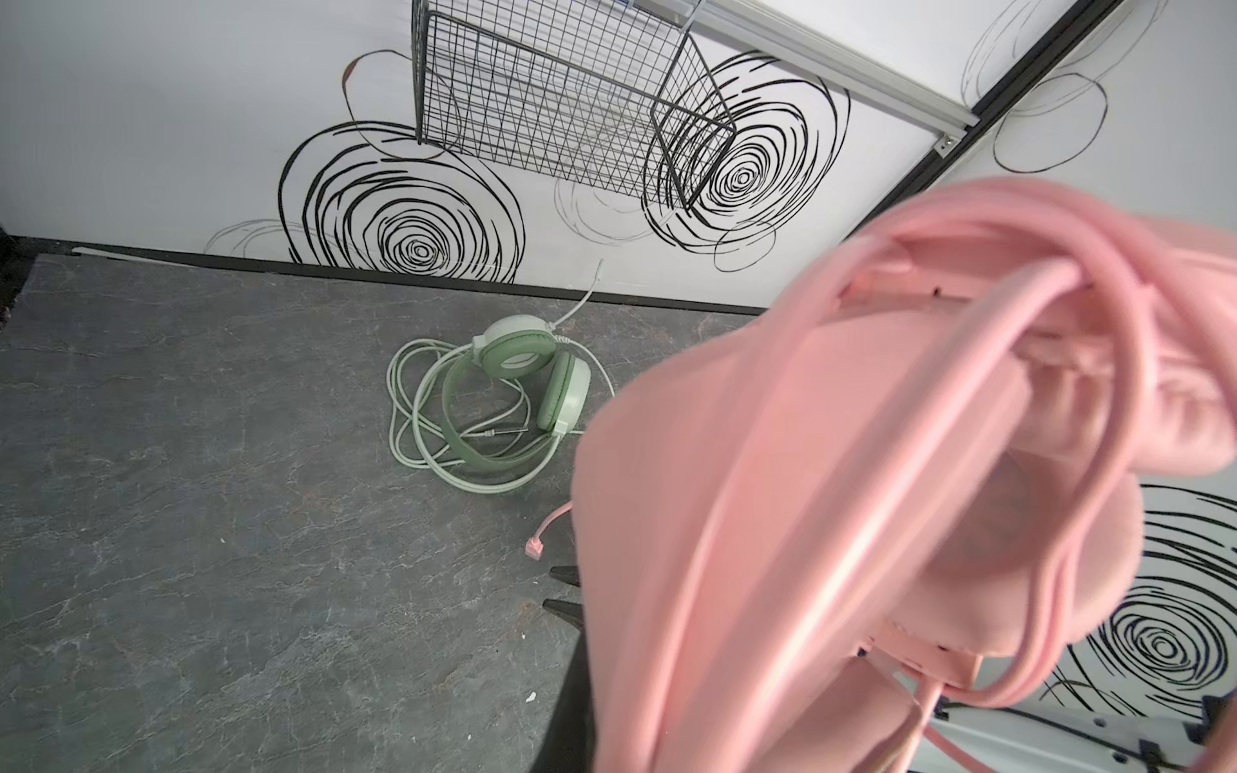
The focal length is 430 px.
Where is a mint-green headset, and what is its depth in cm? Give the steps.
Position in the image: (517, 344)
Endpoints: (480, 335), (524, 483)
Apparent size = √((524 − 480)² + (483 − 335)²) = 154 px
Physical size ≈ 18.5 cm
Depth = focal length × physical size ÷ apparent size = 430 × 18.5 ÷ 154 = 51.7 cm
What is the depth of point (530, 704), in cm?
44.7
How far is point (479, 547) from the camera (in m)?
0.500
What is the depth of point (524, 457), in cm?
50.6
